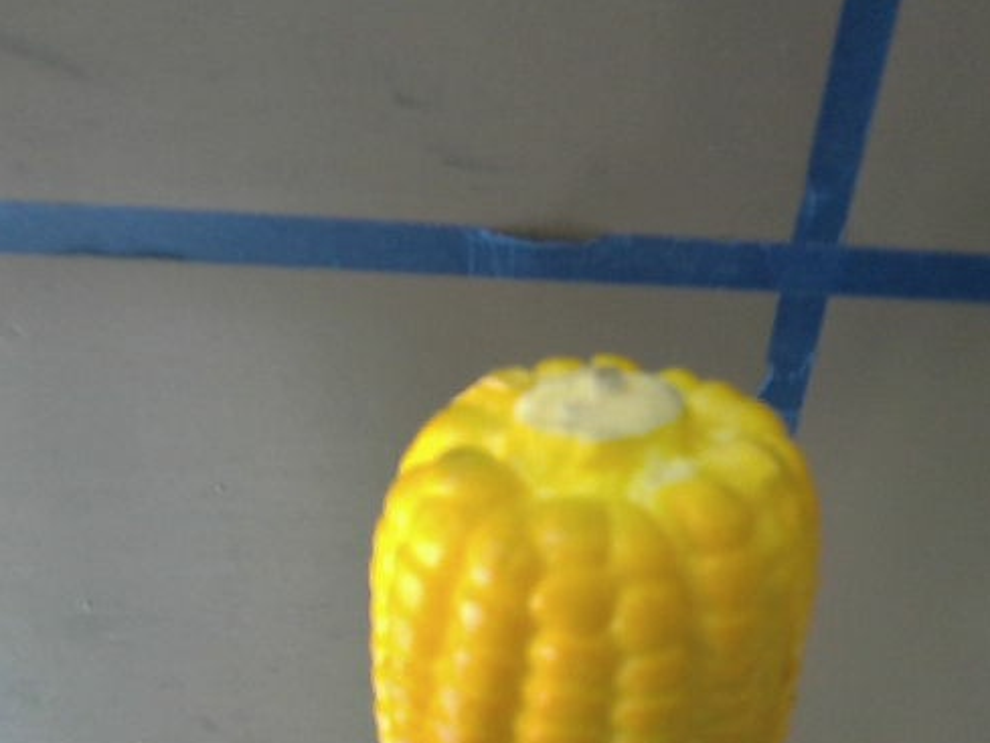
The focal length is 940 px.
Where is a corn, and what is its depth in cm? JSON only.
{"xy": [596, 541], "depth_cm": 9.4}
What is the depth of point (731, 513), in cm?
9.6
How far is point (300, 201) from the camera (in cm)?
17.5
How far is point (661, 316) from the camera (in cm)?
18.7
